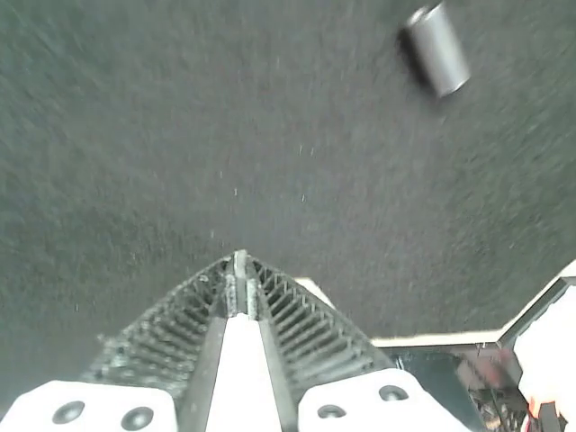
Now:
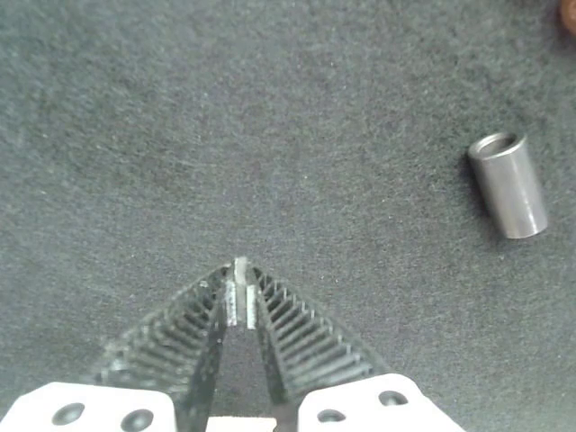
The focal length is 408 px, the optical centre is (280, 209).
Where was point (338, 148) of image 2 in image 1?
[301, 32]
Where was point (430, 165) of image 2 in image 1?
[375, 41]
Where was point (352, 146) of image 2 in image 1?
[311, 31]
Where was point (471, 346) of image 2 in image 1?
[428, 204]
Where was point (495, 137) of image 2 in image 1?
[423, 8]
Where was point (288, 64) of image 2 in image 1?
out of view
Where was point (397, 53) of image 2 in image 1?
out of view
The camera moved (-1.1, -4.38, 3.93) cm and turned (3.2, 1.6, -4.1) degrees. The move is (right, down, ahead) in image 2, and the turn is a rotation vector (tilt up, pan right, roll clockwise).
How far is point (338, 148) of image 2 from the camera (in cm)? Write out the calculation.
In image 1: (301, 32)
Lens distortion: small
Without the rotation = (301, 32) rotated by (-3.2, -1.6, 4.1) degrees = (301, 60)
Disparity in y = 60 - 148 = -88 px
Pixels from centre = 60 - 209 = -149 px
Depth = (focal length · move down - pixels from centre · move ahead) / disparity = (408 · (-4.38) - (-149) · 3.93) / (-88) = (-1787.04 - (-585.57)) / (-88) = -1201.47 / (-88) = 13.7 cm
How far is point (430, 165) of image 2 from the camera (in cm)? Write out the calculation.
In image 1: (375, 41)
Lens distortion: small
Without the rotation = (375, 41) rotated by (-3.2, -1.6, 4.1) degrees = (372, 75)
Disparity in y = 75 - 165 = -90 px
Pixels from centre = 75 - 209 = -134 px
Depth = (focal length · move down - pixels from centre · move ahead) / disparity = (408 · (-4.38) - (-134) · 3.93) / (-90) = (-1787.04 - (-526.62)) / (-90) = -1260.42 / (-90) = 14.0 cm
